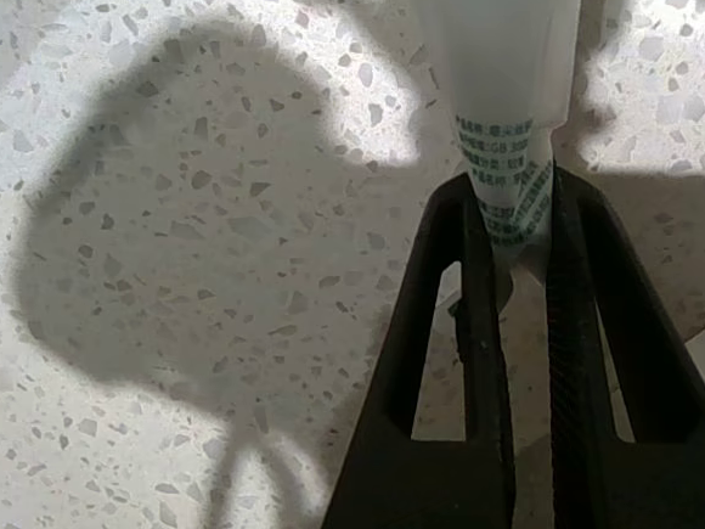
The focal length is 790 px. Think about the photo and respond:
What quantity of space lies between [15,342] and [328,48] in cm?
10.4

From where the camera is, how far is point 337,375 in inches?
7.23

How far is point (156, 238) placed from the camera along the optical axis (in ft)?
0.579

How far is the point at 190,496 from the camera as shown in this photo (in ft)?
0.681

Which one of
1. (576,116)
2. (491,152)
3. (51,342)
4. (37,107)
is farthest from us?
(51,342)

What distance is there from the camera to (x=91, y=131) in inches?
6.64

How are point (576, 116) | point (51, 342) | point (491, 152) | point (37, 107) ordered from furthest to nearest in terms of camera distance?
point (51, 342) → point (37, 107) → point (576, 116) → point (491, 152)

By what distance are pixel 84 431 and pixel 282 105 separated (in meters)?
0.099

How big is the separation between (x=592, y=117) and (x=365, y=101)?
44 mm

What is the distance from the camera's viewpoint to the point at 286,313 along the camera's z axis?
0.587 ft

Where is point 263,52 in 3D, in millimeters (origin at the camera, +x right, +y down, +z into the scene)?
(-17, -41, 155)

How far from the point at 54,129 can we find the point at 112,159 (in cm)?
1.3

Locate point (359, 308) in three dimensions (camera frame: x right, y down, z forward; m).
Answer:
(0.002, 0.009, 0.175)

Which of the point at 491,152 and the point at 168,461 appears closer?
the point at 491,152

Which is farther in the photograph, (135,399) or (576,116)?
(135,399)

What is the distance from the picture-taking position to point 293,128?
0.160m

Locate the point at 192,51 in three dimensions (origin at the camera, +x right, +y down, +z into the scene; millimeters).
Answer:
(-30, -41, 157)

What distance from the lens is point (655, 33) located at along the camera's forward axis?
139 millimetres

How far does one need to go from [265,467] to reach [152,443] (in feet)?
0.092

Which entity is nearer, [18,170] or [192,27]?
[192,27]

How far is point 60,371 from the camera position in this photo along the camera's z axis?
197 millimetres

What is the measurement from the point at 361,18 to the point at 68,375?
0.361ft

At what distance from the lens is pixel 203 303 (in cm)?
18.2
